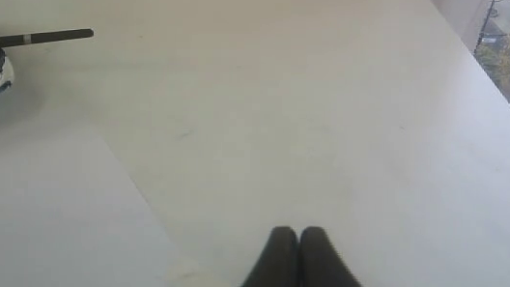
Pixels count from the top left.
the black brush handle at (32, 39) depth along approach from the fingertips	13.8 inches
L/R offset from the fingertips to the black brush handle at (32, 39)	left by 9.3 inches
